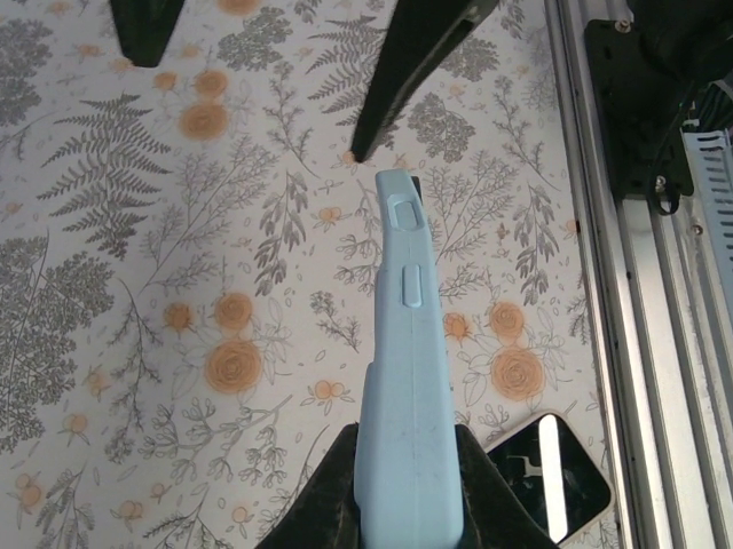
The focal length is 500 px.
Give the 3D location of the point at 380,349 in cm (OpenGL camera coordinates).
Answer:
(0.3, -1.3, -8.8)

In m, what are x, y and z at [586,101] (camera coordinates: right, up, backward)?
(0.206, 0.162, -0.449)

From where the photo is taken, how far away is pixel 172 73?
44.8 cm

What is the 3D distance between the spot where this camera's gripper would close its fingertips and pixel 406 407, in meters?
0.02

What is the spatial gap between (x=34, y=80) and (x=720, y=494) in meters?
0.63

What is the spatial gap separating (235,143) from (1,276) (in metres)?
0.20

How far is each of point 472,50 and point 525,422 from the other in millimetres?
345

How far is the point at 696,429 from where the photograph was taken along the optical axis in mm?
345

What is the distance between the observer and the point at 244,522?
0.32 metres

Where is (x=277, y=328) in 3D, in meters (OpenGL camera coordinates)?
(-0.064, -0.040, -0.365)

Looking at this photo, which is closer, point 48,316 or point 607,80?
point 48,316

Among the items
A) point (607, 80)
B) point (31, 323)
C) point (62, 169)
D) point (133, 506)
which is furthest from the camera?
point (607, 80)

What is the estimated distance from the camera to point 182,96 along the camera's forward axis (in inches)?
17.30

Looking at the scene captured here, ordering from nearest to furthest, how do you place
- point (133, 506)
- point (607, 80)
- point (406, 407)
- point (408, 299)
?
point (406, 407)
point (408, 299)
point (133, 506)
point (607, 80)

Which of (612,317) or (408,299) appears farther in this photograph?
(612,317)

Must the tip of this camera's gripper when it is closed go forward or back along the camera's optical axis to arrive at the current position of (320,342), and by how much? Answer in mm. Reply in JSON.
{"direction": "forward", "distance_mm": 267}

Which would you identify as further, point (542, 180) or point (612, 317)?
point (542, 180)

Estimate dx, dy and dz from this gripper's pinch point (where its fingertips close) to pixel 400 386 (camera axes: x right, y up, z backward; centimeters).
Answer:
(-0.2, 1.6, 1.4)

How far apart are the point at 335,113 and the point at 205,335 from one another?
218 mm

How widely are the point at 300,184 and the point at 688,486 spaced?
363mm

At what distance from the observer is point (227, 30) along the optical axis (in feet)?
1.54

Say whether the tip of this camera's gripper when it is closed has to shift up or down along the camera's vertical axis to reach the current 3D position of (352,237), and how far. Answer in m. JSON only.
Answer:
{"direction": "up", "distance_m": 0.064}

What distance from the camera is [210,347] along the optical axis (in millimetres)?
359

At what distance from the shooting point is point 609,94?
435mm

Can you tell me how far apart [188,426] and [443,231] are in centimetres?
23.4

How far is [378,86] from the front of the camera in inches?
6.32

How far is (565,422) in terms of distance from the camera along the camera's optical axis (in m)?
0.33
